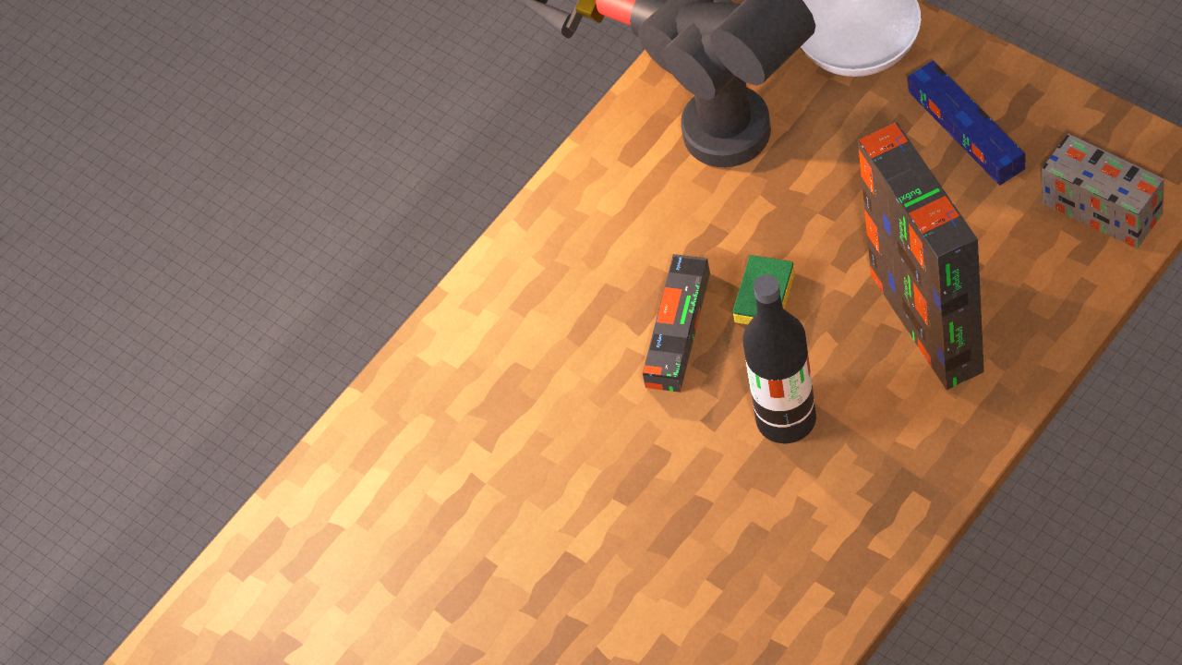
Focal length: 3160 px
Q: What is the depth value of the spot at pixel column 965, row 253?
A: About 372 cm
Q: Give the depth of the spot at pixel column 964, row 339 relative to the camera.
A: About 387 cm
Q: Give me the range from the camera to the bowl located at column 861, row 34.
A: About 426 cm
Q: Depth of the box located at column 922, row 255 from the viewer?
A: About 376 cm
Q: The spot at pixel column 747, row 142 is how far from the camera?
A: About 415 cm
